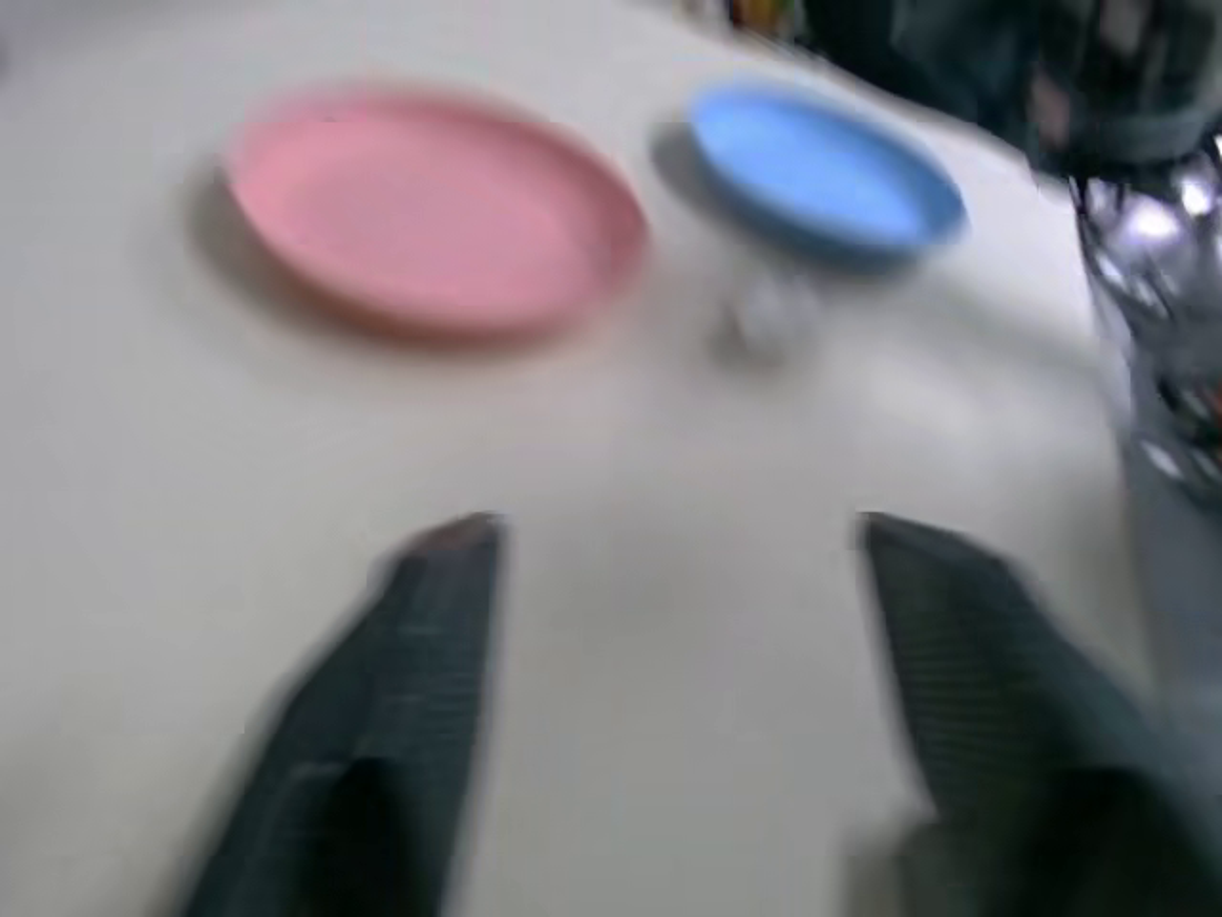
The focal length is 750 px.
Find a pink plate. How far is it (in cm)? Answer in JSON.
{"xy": [443, 199], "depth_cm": 38.1}
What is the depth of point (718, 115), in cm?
50.9
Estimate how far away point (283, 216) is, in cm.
32.8
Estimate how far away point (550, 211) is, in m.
0.399
